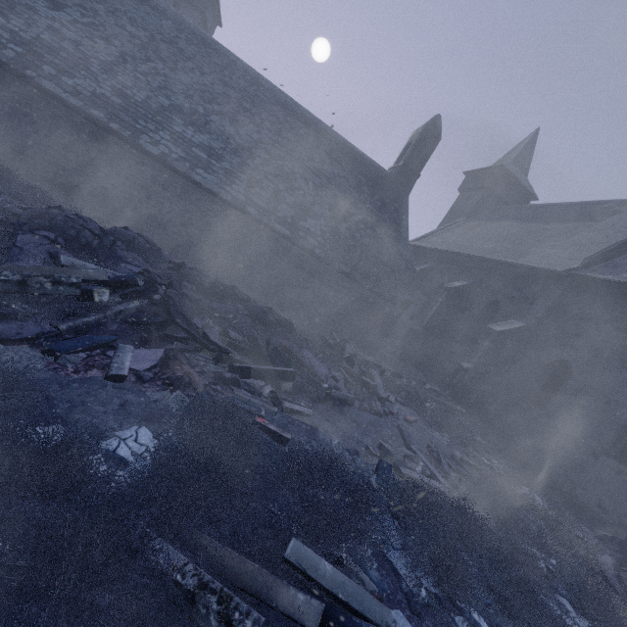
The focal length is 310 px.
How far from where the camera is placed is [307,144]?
1528 cm

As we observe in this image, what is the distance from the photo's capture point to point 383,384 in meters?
10.4

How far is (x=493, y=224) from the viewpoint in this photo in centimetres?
2078

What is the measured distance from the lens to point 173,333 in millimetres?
5430

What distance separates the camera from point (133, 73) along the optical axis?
11477mm

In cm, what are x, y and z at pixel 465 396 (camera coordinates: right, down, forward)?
(629, 342, 1295)

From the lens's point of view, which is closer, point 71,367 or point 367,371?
point 71,367

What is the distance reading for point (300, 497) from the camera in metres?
3.77

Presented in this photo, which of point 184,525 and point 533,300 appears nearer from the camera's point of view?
point 184,525

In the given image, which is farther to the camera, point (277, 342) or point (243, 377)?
point (277, 342)

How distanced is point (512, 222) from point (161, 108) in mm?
19909

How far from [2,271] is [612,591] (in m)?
12.0

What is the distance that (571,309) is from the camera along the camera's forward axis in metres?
11.9

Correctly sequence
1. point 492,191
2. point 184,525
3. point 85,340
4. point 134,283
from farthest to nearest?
point 492,191 > point 134,283 > point 85,340 > point 184,525

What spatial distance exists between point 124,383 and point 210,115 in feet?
40.7

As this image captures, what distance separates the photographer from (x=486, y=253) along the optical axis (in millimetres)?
16797

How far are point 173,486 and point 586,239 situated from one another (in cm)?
1799

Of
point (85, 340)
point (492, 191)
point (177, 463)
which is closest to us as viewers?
point (177, 463)

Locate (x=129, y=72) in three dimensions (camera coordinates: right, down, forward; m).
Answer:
(-6.69, -8.80, 11.42)

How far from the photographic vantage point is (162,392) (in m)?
4.38

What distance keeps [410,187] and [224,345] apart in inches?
638

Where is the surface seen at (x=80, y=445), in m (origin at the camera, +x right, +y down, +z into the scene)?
(-2.08, 1.18, 2.80)

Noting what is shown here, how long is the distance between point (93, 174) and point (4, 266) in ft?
25.5
